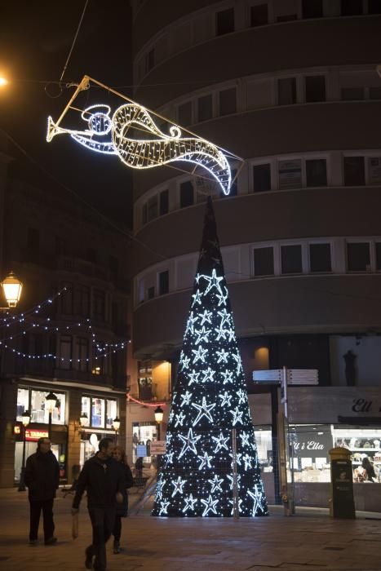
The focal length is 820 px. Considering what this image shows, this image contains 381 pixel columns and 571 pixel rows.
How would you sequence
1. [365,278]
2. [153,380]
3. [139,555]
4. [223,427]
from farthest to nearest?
[153,380], [365,278], [223,427], [139,555]

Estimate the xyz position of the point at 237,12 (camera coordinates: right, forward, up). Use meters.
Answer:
(1.65, 28.95, 9.69)

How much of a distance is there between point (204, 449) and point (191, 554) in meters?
6.61

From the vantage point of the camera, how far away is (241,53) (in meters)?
28.5

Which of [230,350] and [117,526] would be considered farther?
[230,350]

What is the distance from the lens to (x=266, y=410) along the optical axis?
90.1 feet

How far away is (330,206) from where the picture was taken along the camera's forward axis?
88.0ft

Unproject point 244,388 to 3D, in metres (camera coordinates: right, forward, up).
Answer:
(1.31, 19.83, -2.51)

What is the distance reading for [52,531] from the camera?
13914mm

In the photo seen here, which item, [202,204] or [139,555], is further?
[202,204]

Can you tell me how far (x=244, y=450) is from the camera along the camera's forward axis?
19.1 metres

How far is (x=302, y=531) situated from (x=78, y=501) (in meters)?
6.09

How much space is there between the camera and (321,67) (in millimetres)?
27641

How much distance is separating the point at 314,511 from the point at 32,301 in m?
33.8

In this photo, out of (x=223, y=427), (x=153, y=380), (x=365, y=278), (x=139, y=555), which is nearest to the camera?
(x=139, y=555)

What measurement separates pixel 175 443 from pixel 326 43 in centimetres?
1553

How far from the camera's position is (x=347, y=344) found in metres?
27.3

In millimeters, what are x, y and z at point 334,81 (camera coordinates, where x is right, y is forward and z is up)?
(4856, 27578, 6884)

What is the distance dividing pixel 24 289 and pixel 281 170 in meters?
28.4

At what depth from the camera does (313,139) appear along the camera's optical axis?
27281 mm

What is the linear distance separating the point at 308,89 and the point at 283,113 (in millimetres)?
1265

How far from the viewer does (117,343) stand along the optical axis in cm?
6069

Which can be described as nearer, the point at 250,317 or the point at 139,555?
the point at 139,555
